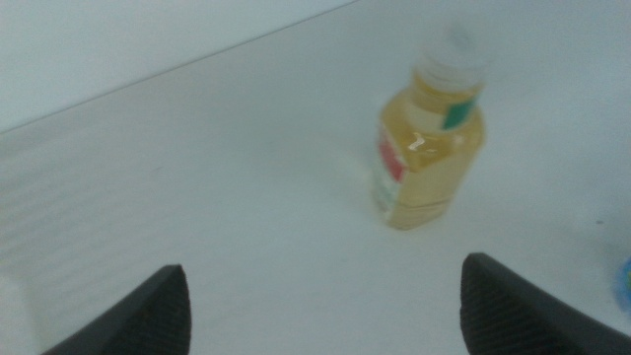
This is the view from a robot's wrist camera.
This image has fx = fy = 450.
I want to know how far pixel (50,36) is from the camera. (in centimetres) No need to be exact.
Maybe 41 centimetres.
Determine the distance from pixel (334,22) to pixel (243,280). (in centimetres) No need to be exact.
I get 32 centimetres.
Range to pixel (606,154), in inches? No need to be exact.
It's roughly 16 inches from the lens.
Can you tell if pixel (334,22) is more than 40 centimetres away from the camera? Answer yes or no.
yes
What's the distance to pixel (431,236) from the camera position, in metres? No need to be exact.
About 0.38 metres.
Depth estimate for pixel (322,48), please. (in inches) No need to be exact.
It's 20 inches away.
